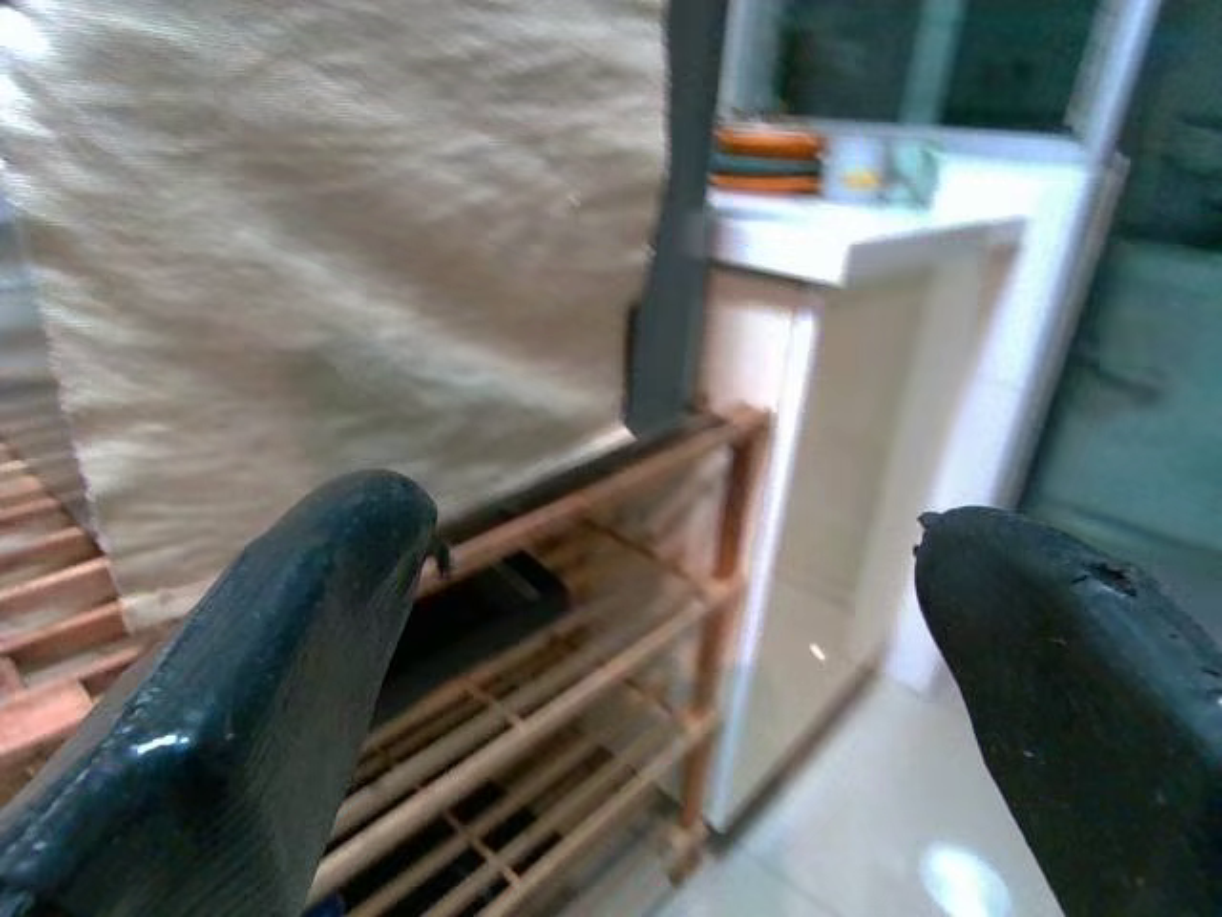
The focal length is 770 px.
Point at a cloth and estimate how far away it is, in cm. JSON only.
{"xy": [346, 251], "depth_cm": 35.3}
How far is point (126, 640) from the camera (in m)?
0.39
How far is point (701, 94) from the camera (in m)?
0.51
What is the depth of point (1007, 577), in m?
0.08
